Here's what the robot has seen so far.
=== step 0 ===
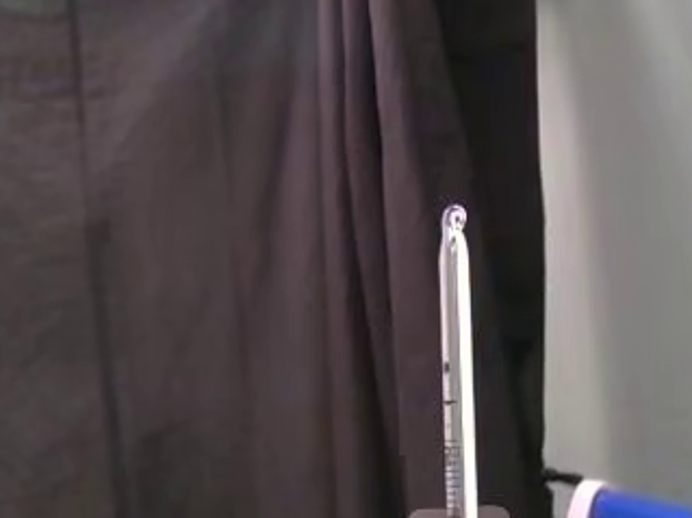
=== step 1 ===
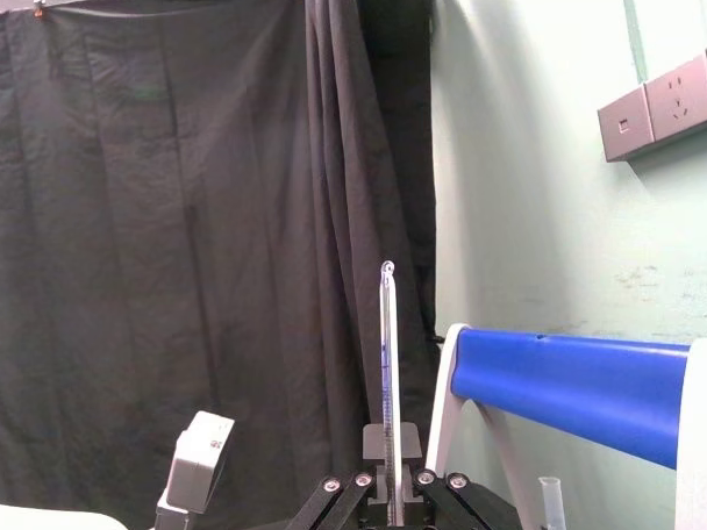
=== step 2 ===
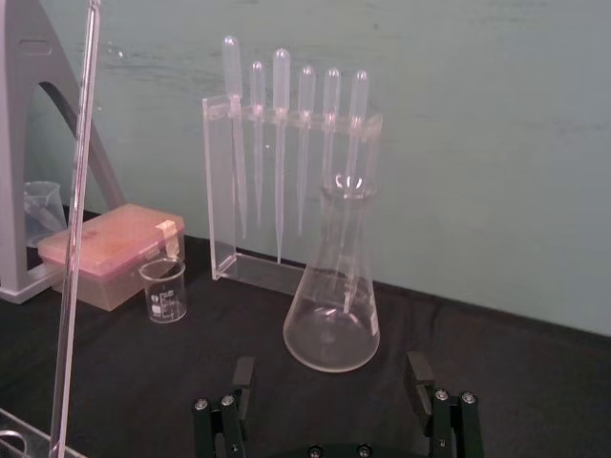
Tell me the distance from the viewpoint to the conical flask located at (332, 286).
306mm
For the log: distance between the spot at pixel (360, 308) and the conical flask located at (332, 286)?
30mm
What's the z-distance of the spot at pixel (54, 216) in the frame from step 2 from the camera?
454mm
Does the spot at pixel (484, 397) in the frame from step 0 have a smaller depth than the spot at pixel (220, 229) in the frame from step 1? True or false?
true
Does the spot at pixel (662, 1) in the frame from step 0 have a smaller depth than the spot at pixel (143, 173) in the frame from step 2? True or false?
false
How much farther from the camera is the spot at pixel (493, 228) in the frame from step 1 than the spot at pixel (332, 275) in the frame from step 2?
796mm
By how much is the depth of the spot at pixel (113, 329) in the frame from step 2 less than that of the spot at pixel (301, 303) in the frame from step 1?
800mm
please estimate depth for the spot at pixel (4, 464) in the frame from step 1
1119mm
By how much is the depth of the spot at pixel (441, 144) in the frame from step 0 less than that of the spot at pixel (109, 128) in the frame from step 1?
203mm
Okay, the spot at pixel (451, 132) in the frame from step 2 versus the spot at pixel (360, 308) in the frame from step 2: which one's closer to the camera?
the spot at pixel (360, 308) in the frame from step 2
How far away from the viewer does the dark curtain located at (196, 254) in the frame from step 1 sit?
1173mm
